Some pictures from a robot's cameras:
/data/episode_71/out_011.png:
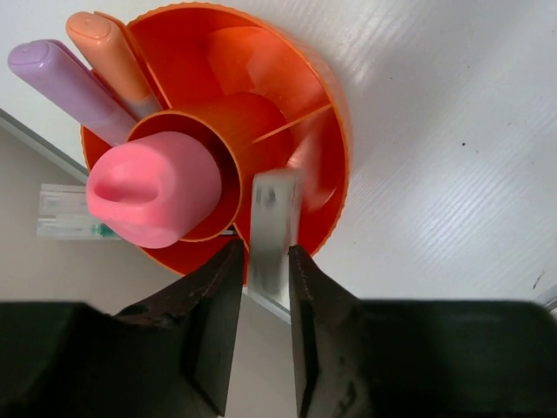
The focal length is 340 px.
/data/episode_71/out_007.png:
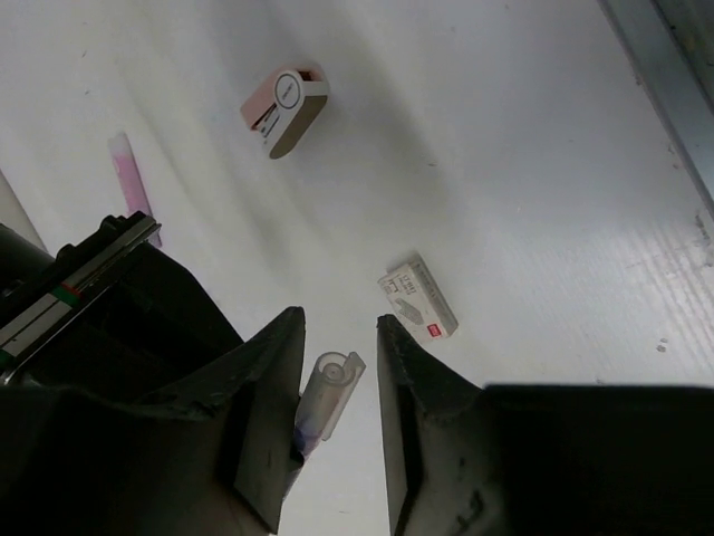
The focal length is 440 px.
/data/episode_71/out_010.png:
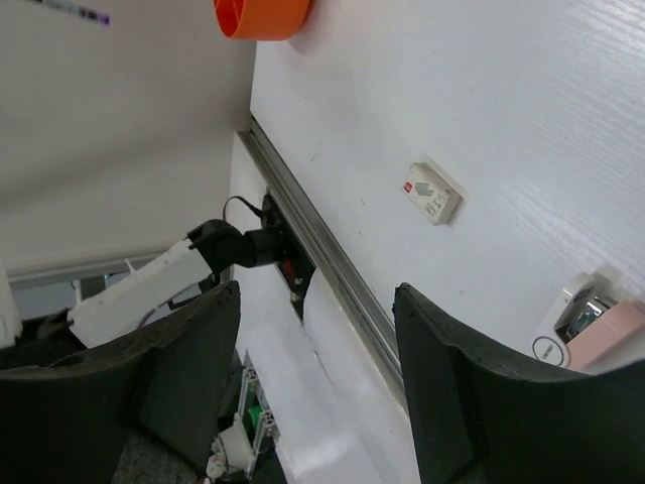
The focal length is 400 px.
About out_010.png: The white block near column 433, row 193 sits 0.34 metres from the camera.
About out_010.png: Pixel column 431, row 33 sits 0.33 metres from the camera.
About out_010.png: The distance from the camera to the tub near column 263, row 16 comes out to 0.47 metres.
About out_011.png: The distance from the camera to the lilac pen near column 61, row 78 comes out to 0.14 metres.
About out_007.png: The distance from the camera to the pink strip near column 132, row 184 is 0.44 metres.
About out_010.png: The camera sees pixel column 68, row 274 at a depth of 0.85 metres.
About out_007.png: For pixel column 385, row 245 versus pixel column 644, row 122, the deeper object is pixel column 385, row 245.
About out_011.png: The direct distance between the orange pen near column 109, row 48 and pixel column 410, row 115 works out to 0.18 metres.
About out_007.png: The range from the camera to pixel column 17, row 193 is 0.62 metres.
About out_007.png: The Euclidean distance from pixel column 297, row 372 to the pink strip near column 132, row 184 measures 0.39 metres.
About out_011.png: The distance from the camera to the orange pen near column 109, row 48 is 0.14 metres.
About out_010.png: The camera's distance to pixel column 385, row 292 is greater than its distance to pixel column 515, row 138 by 0.17 metres.
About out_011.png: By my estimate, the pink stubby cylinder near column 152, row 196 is 0.12 metres from the camera.
